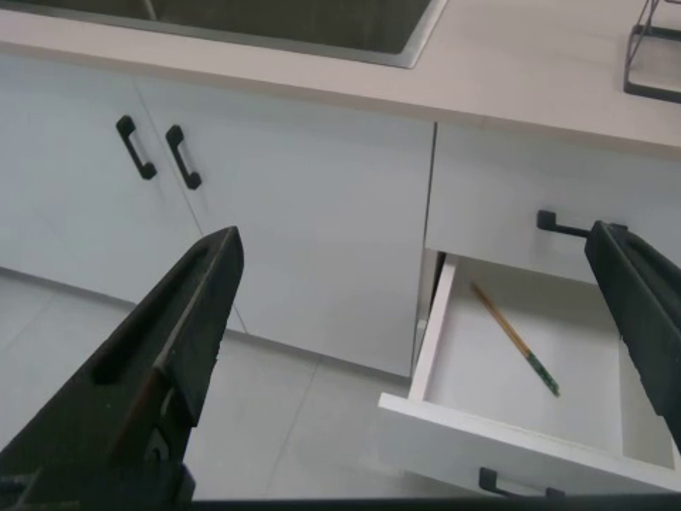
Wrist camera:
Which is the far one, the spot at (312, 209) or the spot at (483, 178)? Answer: the spot at (312, 209)
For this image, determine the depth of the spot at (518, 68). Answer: That's 52.0 cm.
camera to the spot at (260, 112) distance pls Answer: Looks like 57.0 cm.
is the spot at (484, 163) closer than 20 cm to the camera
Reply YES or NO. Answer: NO
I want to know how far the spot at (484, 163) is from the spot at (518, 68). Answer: About 11.9 cm.
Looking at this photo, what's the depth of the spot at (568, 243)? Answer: It's roughly 56.5 cm from the lens.
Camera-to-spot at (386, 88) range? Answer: The depth is 49.8 cm.
